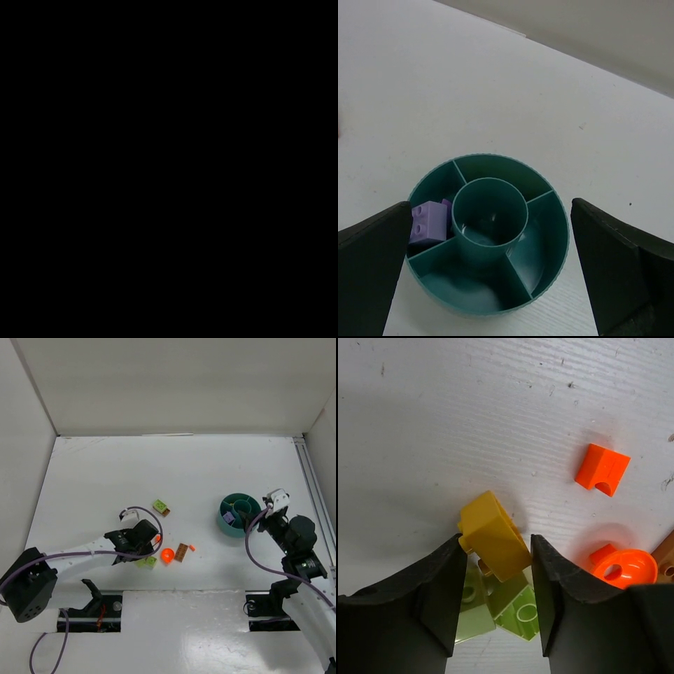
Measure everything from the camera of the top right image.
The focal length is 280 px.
real distance the purple studded brick located at (429, 223) to the point at (366, 147): 21.5 cm.
the point at (651, 143) z-depth: 46.4 cm.
range to the purple studded brick located at (429, 223): 22.4 cm.
camera proximity the point at (454, 303) vs the point at (660, 57): The point at (454, 303).
